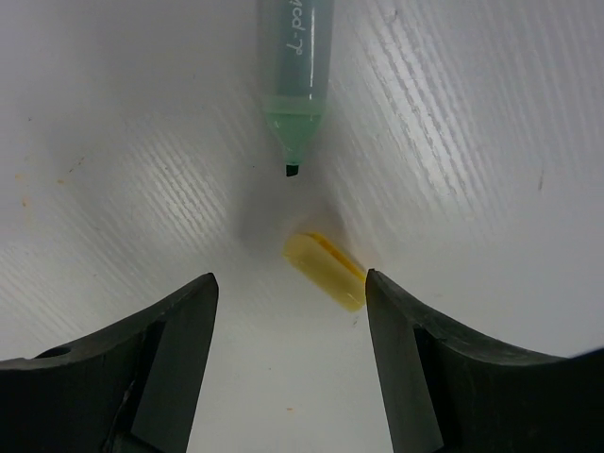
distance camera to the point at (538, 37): 5.3 inches
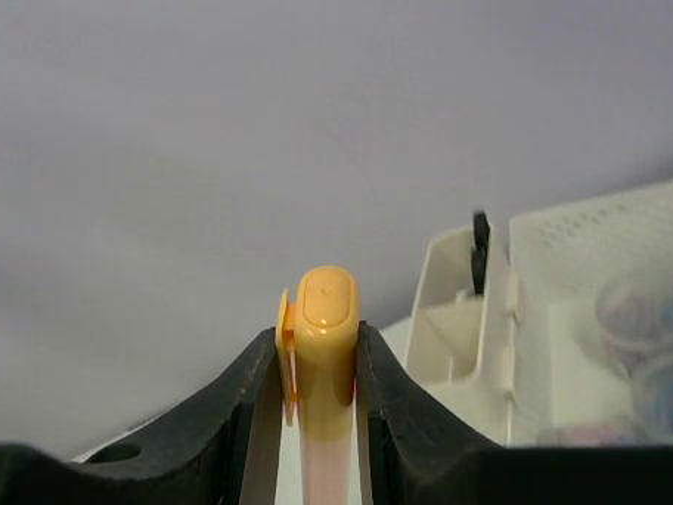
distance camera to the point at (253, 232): 18.9 inches
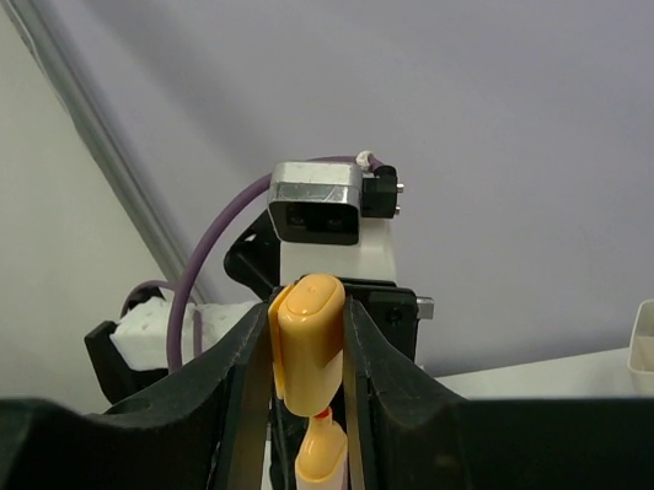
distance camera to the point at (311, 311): 5.0 inches
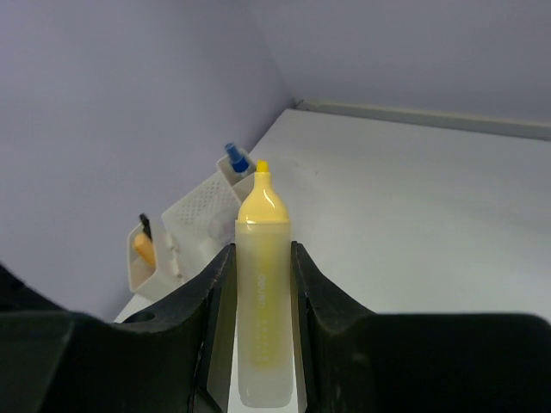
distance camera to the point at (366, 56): 22.0 inches
